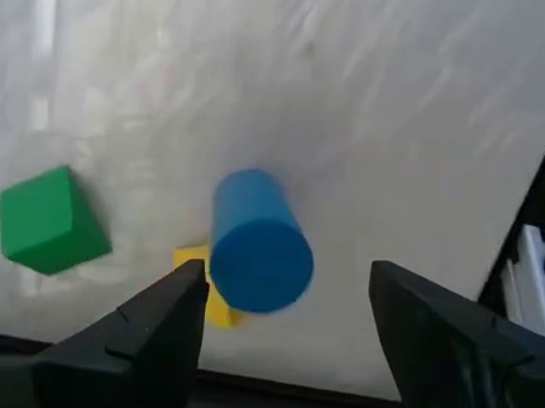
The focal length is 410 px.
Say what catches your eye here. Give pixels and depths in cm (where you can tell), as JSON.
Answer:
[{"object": "green cube", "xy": [53, 220], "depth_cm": 14.2}, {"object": "blue cylinder", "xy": [258, 241], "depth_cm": 11.2}, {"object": "yellow block", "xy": [214, 297]}]

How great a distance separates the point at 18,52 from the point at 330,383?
0.199 metres

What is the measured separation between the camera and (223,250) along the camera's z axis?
0.111 m

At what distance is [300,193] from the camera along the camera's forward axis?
0.172 meters

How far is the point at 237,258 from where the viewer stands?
4.41 inches

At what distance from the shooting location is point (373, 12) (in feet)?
0.503

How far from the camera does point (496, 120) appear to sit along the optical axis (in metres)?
0.173

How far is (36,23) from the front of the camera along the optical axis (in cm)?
13.8

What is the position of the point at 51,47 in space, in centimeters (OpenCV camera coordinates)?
(-7.9, -5.6, 14.1)

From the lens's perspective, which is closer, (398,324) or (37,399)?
(37,399)

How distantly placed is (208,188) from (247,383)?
3.90 inches

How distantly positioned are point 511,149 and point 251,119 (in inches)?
4.29

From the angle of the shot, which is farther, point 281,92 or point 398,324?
point 281,92

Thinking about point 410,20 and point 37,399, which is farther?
point 410,20

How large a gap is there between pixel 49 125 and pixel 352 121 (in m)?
0.117

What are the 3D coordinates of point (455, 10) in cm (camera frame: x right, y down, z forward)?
(6.7, -7.2, 15.8)

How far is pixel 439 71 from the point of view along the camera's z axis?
16.4 centimetres

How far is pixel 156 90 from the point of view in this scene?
5.92 inches
